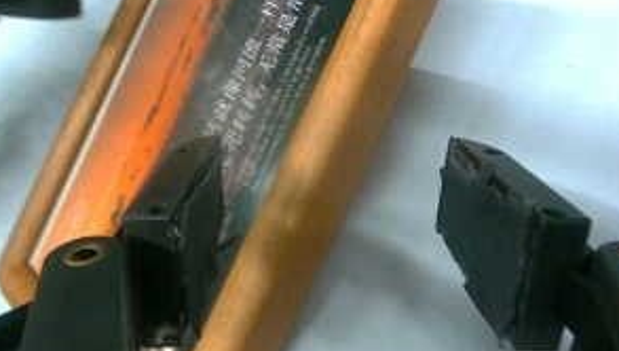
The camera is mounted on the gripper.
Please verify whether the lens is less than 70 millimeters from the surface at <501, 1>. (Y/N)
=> N
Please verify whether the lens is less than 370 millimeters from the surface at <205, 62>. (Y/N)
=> Y
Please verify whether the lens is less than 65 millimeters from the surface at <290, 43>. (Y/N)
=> N
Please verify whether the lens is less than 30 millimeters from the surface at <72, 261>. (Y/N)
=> N
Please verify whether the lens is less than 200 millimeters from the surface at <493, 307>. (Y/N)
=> Y
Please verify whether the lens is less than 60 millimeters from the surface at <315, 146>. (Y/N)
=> N
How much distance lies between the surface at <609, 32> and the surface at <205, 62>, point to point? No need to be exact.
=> 130 millimeters
